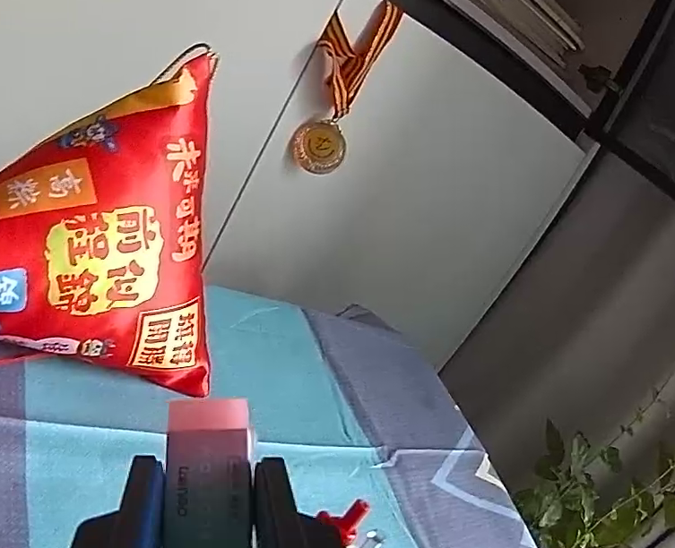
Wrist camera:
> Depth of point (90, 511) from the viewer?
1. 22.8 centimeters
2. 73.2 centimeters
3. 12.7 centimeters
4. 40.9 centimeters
1
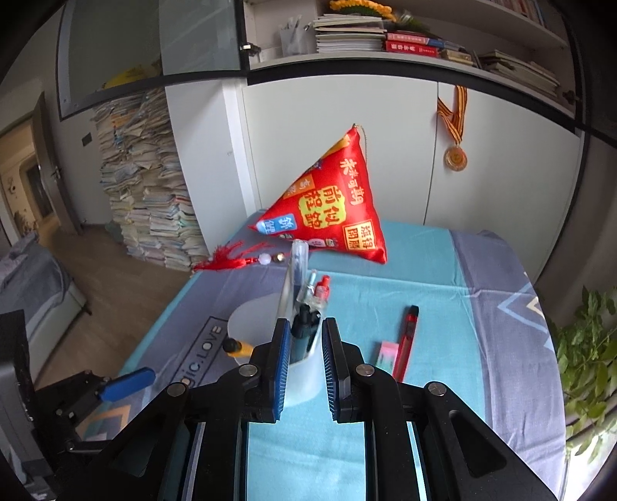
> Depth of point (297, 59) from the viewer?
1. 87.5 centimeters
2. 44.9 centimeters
2
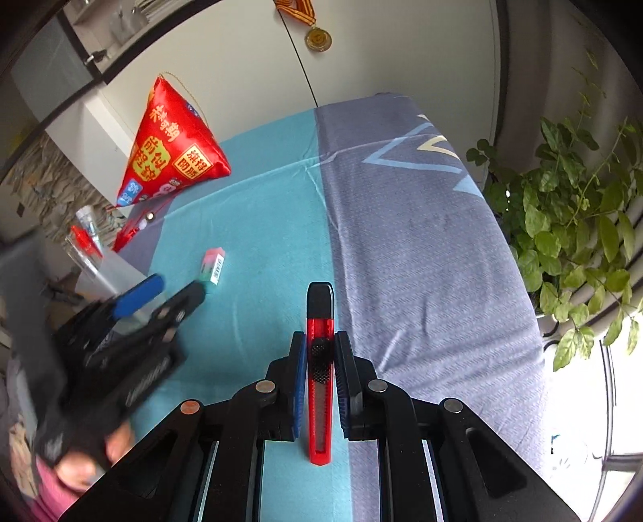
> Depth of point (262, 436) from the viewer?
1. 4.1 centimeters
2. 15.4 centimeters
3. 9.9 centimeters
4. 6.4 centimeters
4
